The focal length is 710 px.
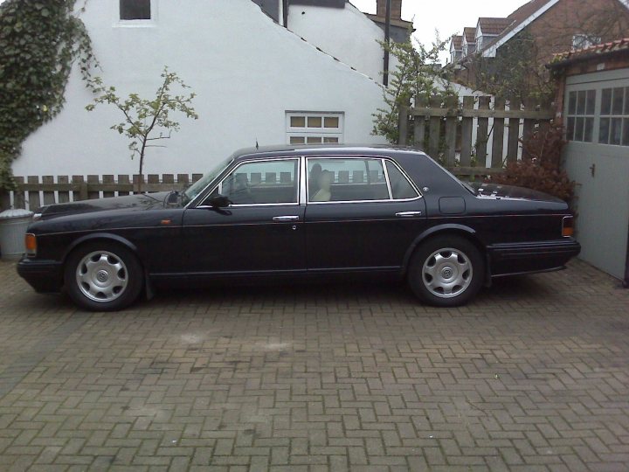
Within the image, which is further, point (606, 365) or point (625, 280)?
point (625, 280)

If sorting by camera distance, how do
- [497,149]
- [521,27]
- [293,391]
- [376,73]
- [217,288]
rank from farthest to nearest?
[521,27] → [376,73] → [497,149] → [217,288] → [293,391]

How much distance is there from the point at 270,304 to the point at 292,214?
0.99m

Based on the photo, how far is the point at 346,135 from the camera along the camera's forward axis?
11.5 m

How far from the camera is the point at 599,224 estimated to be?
27.7 feet

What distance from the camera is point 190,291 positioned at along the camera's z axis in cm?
758

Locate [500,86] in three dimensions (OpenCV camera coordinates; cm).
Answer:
(341, -275, 1296)

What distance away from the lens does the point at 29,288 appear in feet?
25.9

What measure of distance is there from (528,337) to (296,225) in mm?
2327

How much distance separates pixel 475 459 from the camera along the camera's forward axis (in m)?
3.99

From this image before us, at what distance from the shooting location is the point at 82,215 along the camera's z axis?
6.78 meters

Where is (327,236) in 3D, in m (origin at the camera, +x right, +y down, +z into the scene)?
(0.12, 0.00, 6.77)

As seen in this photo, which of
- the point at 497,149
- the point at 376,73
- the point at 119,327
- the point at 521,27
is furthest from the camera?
the point at 521,27

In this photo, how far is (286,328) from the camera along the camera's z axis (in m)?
6.35

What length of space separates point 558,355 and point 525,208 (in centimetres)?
176

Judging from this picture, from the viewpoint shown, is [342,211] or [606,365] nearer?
[606,365]

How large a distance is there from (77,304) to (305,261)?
7.39 feet

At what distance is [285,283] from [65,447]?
122 inches

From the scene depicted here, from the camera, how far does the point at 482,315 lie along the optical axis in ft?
22.0

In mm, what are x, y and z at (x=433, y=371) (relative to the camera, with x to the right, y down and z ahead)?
(896, 1020, 5297)

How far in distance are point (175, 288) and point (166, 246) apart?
1.76 feet

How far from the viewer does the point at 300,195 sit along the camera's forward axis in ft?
22.4

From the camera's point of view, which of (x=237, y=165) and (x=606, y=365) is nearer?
(x=606, y=365)
